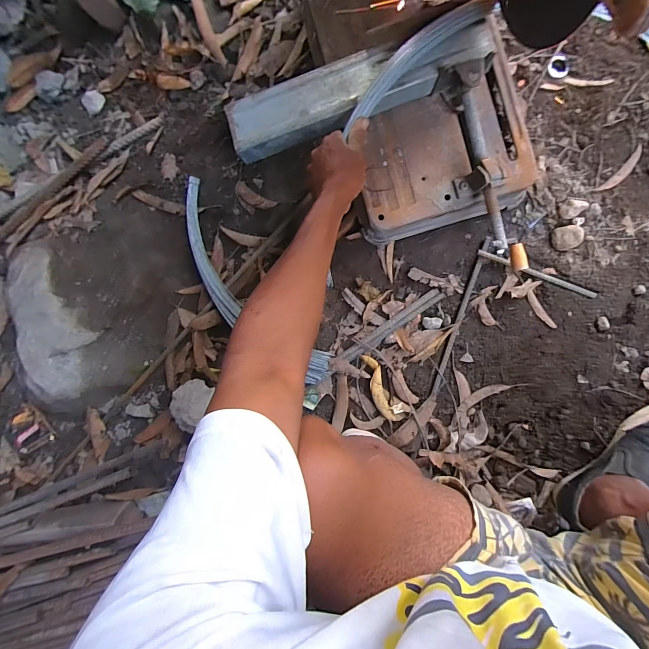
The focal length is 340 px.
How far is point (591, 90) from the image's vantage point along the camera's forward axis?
0.539 meters

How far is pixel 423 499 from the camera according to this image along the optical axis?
336 millimetres

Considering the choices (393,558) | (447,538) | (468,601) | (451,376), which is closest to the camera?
(468,601)

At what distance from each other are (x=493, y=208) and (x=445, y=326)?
0.697 feet

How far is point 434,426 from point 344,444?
1.168 feet

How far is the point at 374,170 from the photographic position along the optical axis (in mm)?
530

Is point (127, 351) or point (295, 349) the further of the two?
point (127, 351)

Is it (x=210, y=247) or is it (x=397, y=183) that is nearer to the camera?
(x=397, y=183)

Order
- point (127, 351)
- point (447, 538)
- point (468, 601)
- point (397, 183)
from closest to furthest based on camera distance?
point (468, 601) → point (447, 538) → point (397, 183) → point (127, 351)

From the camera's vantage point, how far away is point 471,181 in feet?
1.629

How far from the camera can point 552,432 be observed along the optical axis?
580mm

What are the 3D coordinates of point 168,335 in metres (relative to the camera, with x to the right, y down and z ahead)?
(-0.305, 0.021, 0.682)

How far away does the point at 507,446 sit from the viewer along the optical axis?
588mm

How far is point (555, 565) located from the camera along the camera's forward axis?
15.96 inches

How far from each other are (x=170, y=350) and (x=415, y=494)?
0.532 meters

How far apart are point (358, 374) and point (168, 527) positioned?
446 mm

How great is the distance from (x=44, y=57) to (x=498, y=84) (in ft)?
2.746

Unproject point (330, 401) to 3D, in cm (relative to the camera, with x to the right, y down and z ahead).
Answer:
(1.4, 14.8, 65.0)

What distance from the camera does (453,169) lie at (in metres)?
0.512

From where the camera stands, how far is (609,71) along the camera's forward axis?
533mm

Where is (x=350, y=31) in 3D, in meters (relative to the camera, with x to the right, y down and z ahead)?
(0.043, -0.467, 0.531)

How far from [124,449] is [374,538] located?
60.1cm

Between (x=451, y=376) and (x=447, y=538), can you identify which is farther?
(x=451, y=376)
